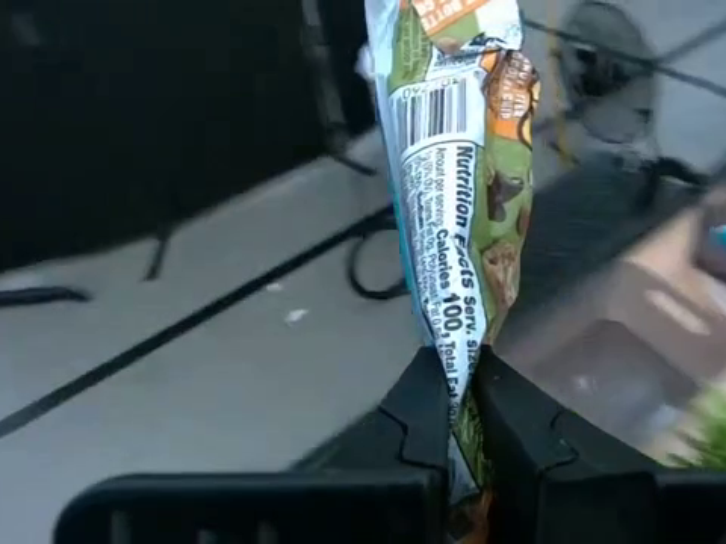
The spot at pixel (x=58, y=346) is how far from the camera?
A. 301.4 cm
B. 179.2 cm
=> B.
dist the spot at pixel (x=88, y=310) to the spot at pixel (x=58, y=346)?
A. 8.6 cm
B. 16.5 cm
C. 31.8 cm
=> B.
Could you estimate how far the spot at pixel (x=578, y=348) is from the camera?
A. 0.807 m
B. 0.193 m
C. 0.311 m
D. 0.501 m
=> D.
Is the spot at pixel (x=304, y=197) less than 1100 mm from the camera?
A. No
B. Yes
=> A.
